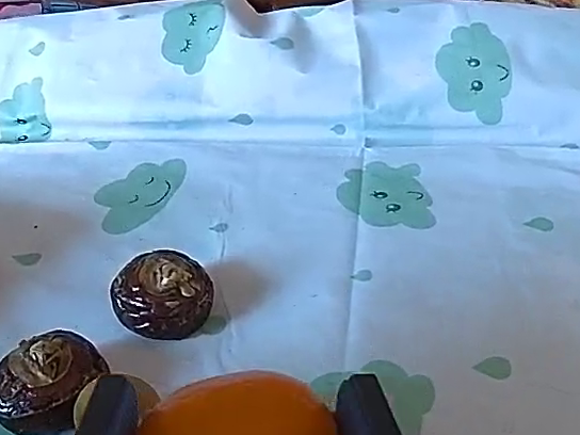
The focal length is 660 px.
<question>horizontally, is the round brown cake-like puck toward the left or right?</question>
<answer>Left.</answer>
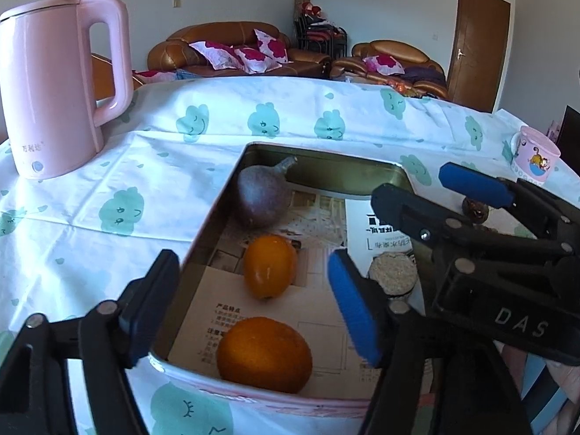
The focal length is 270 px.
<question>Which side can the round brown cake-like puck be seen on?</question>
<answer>Right.</answer>
